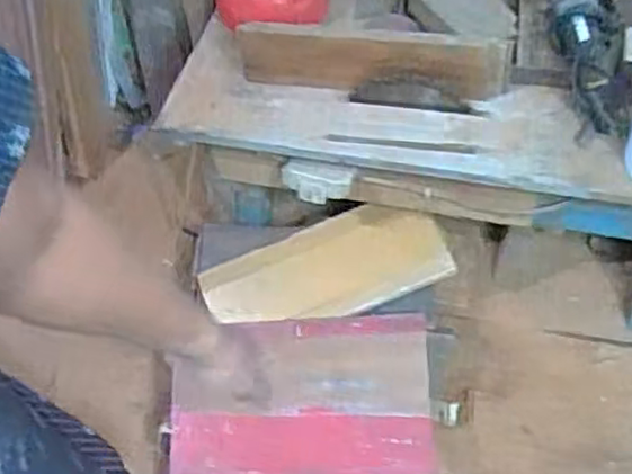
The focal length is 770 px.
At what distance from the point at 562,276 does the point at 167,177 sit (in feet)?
3.153

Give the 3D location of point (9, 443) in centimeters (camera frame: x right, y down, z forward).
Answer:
(-11.7, 7.9, 29.7)

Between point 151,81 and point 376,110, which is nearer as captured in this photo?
point 376,110

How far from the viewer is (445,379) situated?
1.464 metres

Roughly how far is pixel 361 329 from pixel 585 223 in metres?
0.429

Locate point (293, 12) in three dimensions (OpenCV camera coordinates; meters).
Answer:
(-0.038, -0.386, 1.328)

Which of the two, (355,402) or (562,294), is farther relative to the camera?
(562,294)

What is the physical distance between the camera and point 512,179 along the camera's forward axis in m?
1.140

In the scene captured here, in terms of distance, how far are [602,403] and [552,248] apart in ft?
1.039

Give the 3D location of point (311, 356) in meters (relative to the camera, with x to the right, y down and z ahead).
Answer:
(-0.008, 0.215, 1.373)

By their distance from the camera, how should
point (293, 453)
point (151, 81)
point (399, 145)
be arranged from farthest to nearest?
point (151, 81)
point (293, 453)
point (399, 145)

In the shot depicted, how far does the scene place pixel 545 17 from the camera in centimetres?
130.3

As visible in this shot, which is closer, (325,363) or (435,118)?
(435,118)

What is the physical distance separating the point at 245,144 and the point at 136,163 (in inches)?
29.90

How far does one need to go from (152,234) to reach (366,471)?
82.1cm

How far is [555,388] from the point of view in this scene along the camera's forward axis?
1.472 m

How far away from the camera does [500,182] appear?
3.792ft

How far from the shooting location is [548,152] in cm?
116.7

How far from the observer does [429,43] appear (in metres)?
1.164

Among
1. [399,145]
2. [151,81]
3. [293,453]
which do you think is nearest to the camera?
[399,145]

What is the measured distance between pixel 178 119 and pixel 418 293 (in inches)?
20.84

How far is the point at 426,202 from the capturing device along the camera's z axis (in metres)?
1.318

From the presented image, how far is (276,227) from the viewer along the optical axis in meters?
1.500
